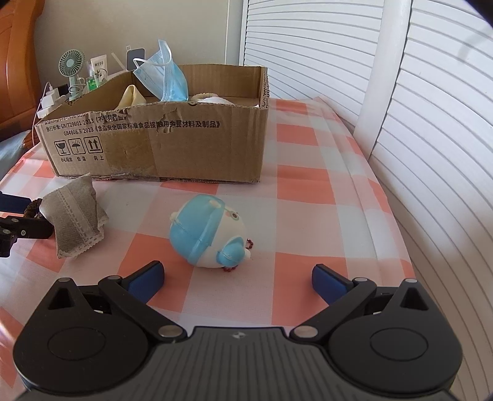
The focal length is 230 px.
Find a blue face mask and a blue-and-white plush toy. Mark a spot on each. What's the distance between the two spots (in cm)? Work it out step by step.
Blue face mask: at (158, 72), depth ≈ 26.9 cm
Blue-and-white plush toy: at (208, 233), depth ≈ 12.8 cm
Difference in the image plane ≈ 23.0 cm
Depth difference = 26.9 - 12.8 = 14.1 cm
Distance = √(difference in the image plane² + depth difference²) = √(23.0² + 14.1²) = 27.0 cm
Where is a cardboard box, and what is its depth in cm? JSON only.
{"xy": [154, 141], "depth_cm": 18.4}
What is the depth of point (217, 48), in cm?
81.2
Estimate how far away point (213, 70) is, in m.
0.345
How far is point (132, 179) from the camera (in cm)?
21.7
